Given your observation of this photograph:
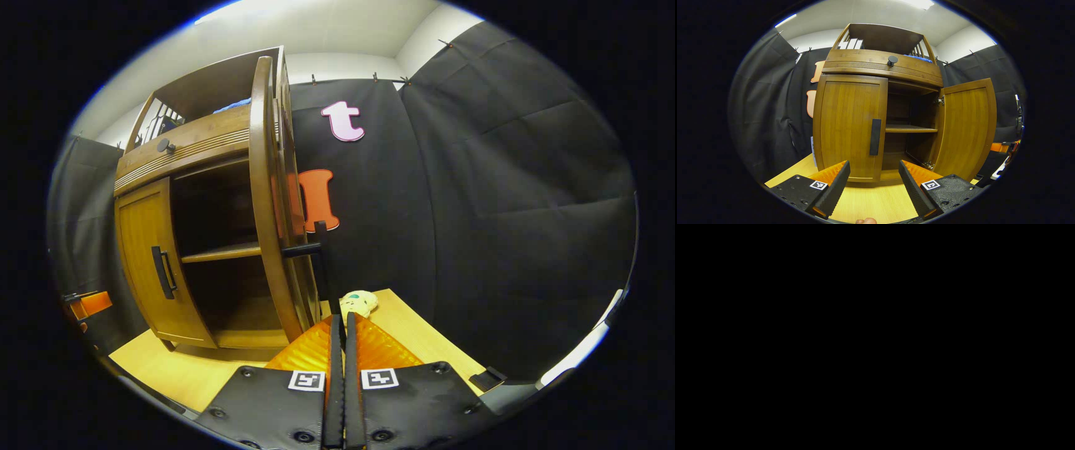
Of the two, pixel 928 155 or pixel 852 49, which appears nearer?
pixel 852 49

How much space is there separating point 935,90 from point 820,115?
496 mm

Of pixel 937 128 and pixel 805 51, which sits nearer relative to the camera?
pixel 937 128

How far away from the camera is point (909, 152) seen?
25.84 inches

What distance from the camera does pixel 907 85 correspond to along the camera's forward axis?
39.0cm

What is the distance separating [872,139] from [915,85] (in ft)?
0.963

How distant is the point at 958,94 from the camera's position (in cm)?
27.2

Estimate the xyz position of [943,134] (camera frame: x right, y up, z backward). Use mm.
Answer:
(294, -102, -346)

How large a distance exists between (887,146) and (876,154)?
44.5cm

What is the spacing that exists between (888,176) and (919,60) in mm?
632

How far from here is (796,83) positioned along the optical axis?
0.762m

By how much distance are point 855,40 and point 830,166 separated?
0.712 metres

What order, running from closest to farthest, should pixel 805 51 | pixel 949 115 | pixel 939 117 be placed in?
pixel 949 115
pixel 939 117
pixel 805 51

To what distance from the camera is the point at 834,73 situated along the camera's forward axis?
0.330 m

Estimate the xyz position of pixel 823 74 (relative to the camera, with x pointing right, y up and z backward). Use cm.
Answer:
(-20.2, 17.4, -32.6)

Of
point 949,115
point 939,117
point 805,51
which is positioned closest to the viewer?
point 949,115

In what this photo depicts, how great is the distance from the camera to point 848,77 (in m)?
0.332

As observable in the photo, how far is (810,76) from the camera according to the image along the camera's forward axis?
0.797m

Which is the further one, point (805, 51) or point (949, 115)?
point (805, 51)

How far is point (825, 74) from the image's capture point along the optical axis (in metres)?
0.321

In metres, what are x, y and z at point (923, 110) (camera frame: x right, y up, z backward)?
(0.283, 0.018, -0.544)

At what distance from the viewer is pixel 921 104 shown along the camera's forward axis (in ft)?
1.837

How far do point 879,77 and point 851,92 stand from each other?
0.119 metres
